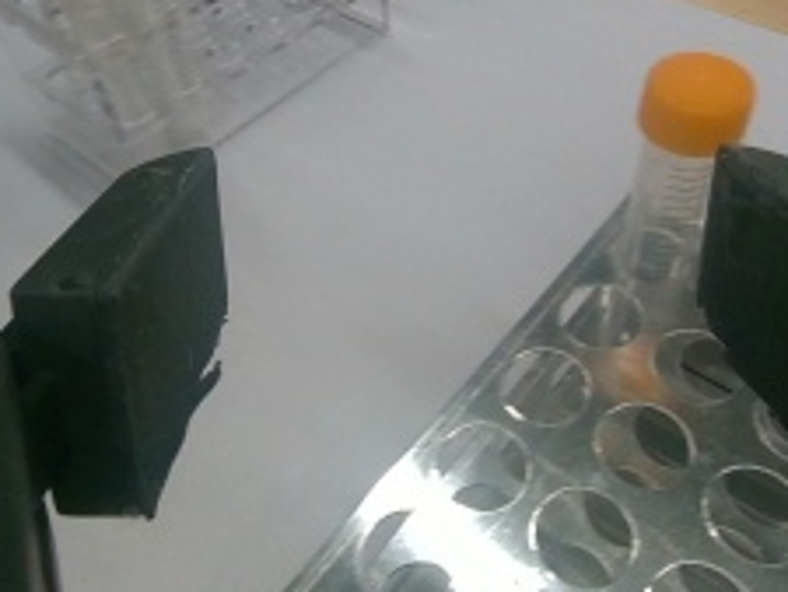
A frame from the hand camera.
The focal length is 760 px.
Any idea how wide the orange cap at (702, 85) is?
Answer:
20 mm
